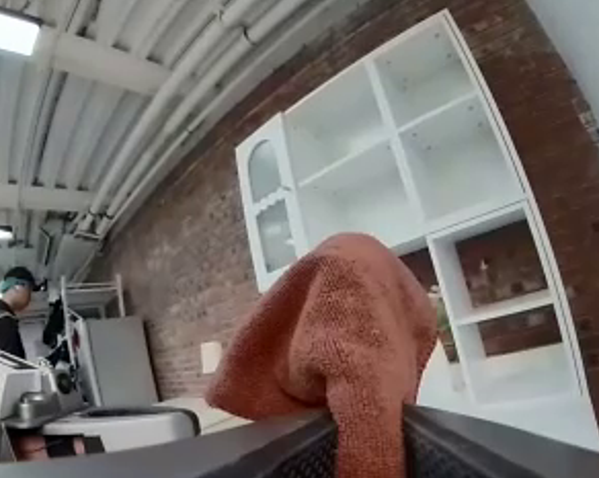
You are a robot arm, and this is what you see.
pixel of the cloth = (341,390)
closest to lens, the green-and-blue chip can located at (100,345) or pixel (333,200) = not in view
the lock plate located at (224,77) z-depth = no lock plate in view
